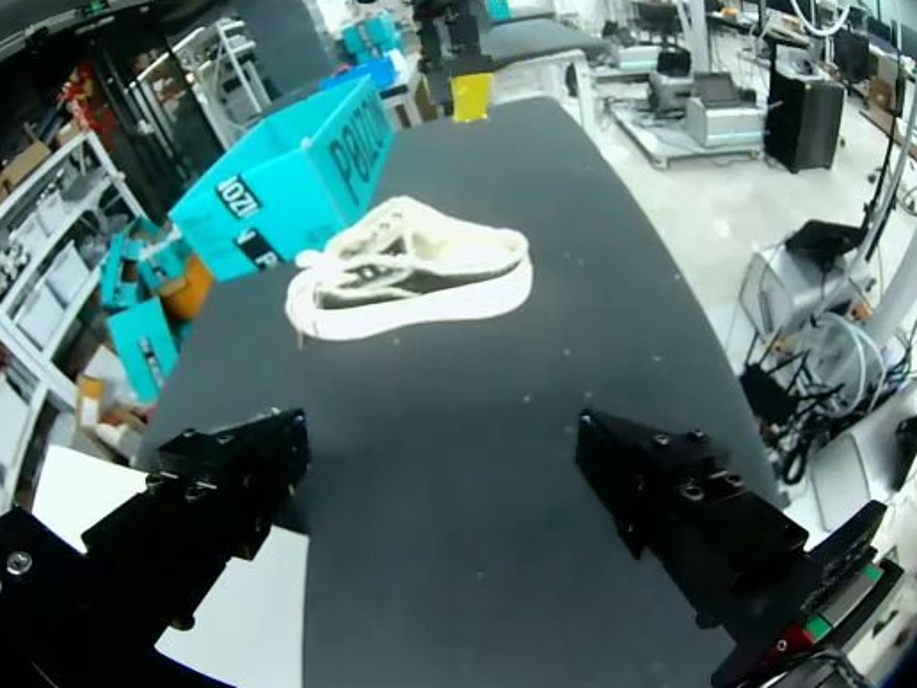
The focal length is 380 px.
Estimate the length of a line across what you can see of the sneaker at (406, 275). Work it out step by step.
Real span ≈ 12.2 cm
Endpoints: (394, 200), (414, 323)
Apparent span = sqrt((414 - 394)^2 + (323 - 200)^2) = 125 px
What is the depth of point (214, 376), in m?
0.415
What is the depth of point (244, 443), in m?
0.078
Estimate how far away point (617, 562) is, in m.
0.175
